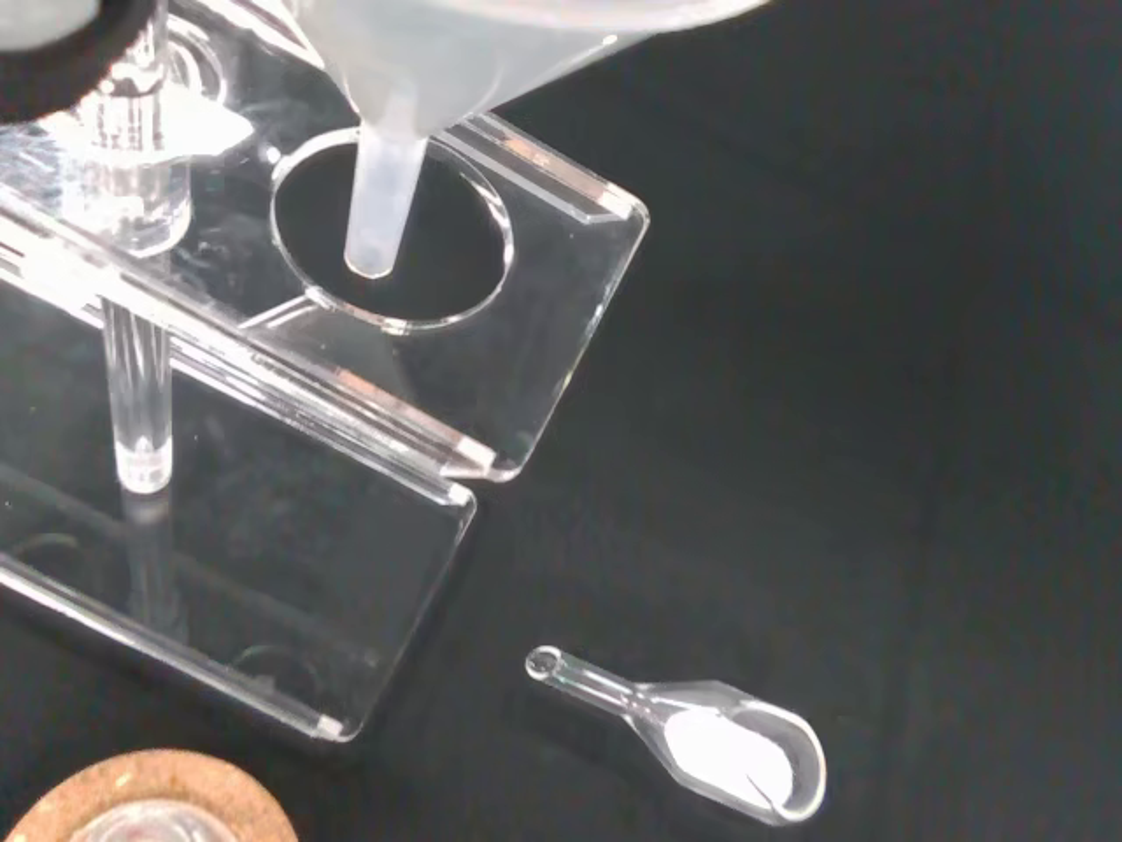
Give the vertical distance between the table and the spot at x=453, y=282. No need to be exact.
7 inches
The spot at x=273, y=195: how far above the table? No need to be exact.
7 inches
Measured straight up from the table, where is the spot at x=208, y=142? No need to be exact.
7 inches
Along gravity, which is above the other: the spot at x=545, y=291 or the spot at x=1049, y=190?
The spot at x=545, y=291
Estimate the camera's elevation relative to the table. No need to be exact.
13 inches
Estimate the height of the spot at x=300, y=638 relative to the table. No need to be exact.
0 inches
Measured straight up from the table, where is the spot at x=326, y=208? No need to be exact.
7 inches
